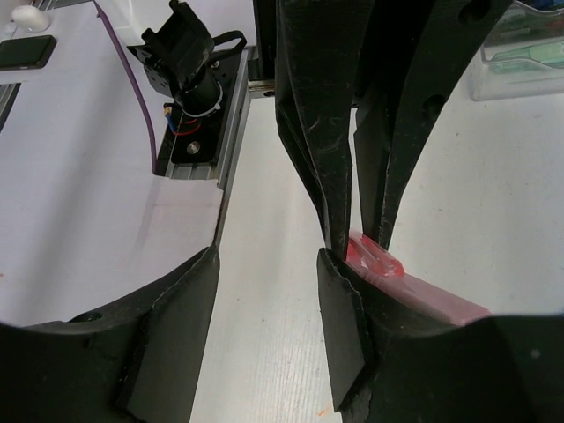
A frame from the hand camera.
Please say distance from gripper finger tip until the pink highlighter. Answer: 0.050 m
